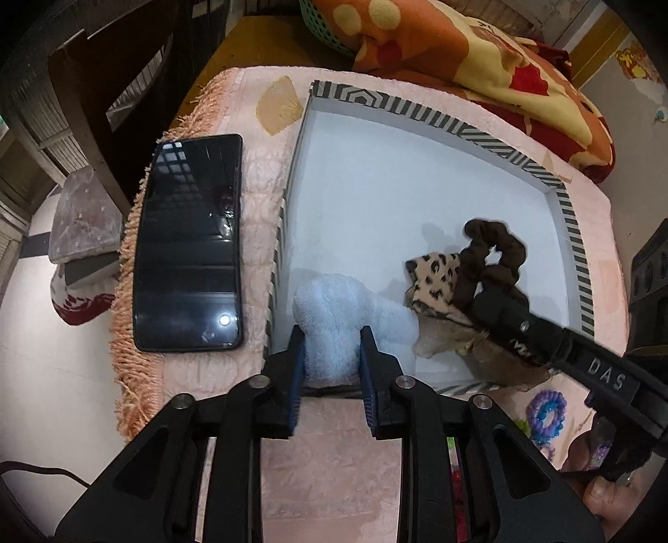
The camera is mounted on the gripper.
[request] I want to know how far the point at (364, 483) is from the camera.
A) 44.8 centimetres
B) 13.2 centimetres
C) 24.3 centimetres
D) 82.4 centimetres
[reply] B
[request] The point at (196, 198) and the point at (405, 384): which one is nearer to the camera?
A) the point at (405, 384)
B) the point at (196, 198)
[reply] A
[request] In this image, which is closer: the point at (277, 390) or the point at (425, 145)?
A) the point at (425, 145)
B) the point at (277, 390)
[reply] B
